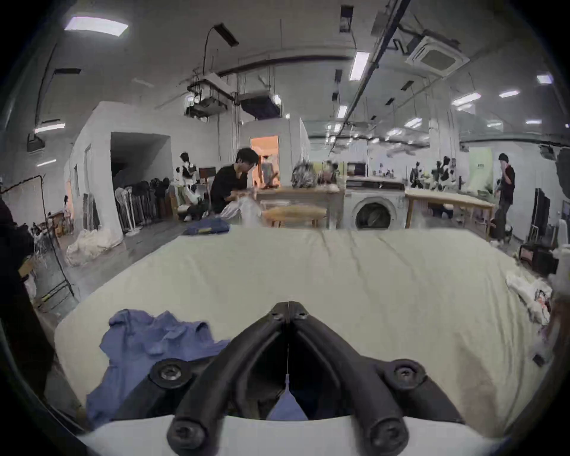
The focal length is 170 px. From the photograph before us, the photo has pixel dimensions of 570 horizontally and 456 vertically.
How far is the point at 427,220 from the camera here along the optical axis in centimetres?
312.4

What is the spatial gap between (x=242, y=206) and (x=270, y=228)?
0.710 metres

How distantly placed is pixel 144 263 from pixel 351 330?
0.798 meters

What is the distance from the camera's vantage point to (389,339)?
27.1 centimetres

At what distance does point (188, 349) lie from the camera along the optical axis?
0.815 ft

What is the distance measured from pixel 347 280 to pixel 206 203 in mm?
3669

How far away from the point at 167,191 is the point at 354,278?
16.287 ft

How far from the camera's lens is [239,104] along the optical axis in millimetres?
4611

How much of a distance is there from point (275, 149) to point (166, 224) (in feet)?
15.373

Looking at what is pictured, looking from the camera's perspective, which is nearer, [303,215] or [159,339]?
[159,339]

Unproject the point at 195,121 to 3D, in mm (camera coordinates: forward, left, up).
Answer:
(4442, 3033, 3606)

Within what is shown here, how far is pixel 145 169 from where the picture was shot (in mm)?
4039

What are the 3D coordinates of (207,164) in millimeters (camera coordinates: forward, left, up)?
(5252, 2695, 2230)

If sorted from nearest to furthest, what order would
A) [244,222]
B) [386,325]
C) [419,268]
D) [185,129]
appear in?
[386,325] → [419,268] → [244,222] → [185,129]

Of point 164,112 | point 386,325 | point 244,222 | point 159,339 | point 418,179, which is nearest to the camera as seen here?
point 159,339

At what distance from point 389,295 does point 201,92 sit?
6237mm

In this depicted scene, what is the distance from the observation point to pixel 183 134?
4.051m

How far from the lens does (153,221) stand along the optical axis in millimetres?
3612

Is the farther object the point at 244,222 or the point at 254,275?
the point at 244,222

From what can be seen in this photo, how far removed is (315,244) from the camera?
29.93 inches

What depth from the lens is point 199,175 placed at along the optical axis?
4.722 m

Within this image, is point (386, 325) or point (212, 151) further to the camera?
point (212, 151)

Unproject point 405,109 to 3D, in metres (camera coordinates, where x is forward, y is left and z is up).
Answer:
(5.204, -5.534, 5.502)
